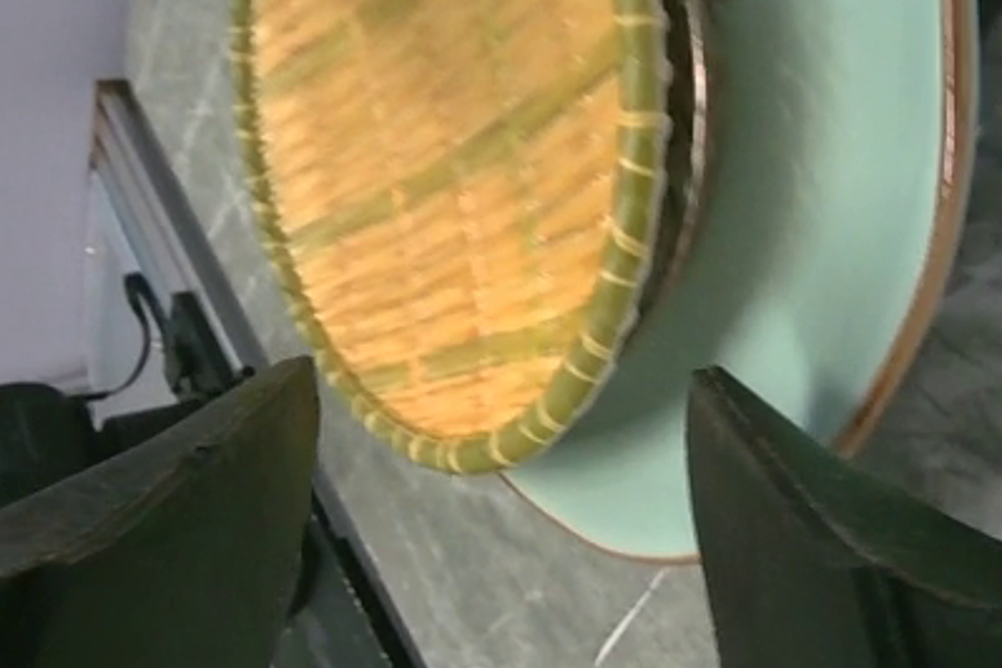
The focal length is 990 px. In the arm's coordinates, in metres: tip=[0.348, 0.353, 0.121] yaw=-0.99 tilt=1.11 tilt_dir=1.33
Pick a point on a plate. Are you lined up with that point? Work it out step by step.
Plate: at (804, 292)
Spot straight below the gripper: (720, 338)
Offset right in the image ≈ 0.021 m
Offset up in the image ≈ 0.012 m
Image right, in the arm's axes = (cos(yaw), sin(yaw)) = (cos(-0.99), sin(-0.99)) = (0.549, -0.836)
Image up, in the arm's axes = (-sin(yaw), cos(yaw)) = (0.836, 0.549)
Move = offset right × image right + offset up × image up = 0.021 × (0.549, -0.836) + 0.012 × (0.836, 0.549) = (0.022, -0.011) m
Goal = tip + move = (0.348, 0.353) + (0.022, -0.011) = (0.370, 0.342) m
Length of the move = √(0.022² + (-0.011)²) = 0.025 m
Lined up (within 0.02 m)? 0.025 ≥ 0.02, so no
